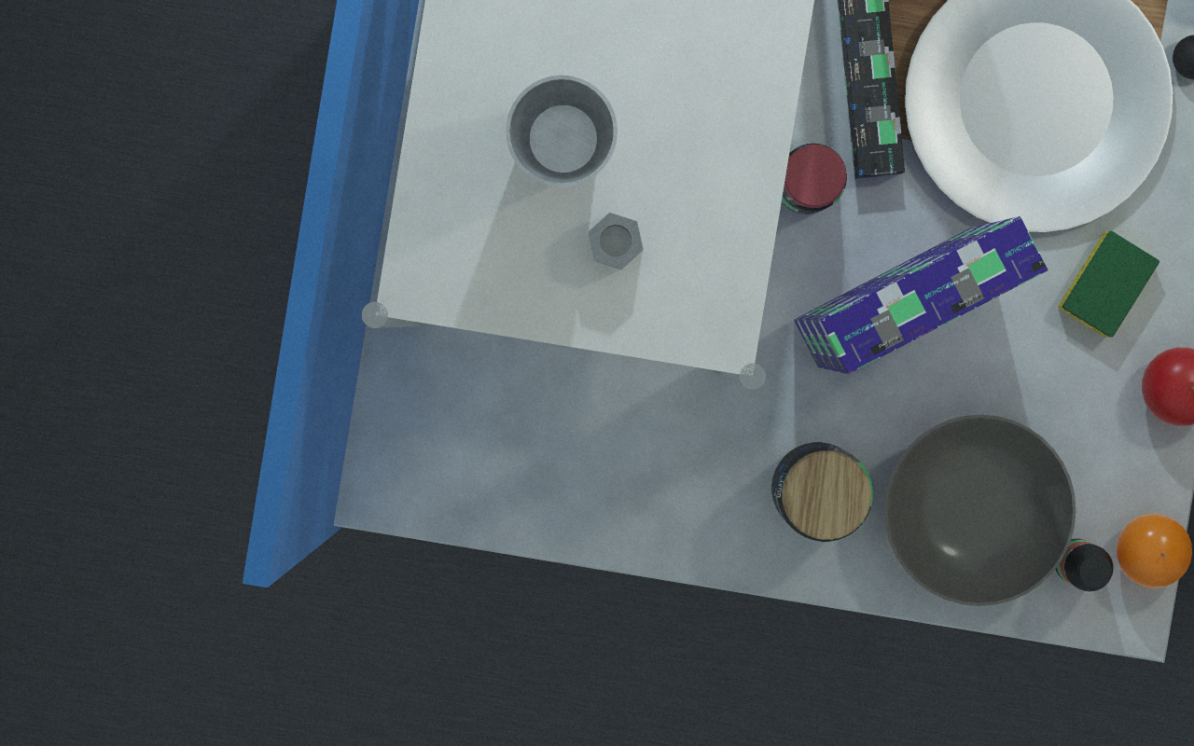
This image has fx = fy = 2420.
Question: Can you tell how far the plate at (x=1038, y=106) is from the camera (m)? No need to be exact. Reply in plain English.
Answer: Maybe 2.3 metres.

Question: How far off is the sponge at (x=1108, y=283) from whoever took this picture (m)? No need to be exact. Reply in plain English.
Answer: Estimated at 2.3 metres.

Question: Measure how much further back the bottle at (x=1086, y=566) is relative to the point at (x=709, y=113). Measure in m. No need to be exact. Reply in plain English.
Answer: The gap is 0.4 metres.

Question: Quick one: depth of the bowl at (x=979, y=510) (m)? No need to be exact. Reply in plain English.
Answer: I'd say 2.3 metres.

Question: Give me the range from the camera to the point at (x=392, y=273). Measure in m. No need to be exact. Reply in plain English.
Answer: 1.9 metres or so.

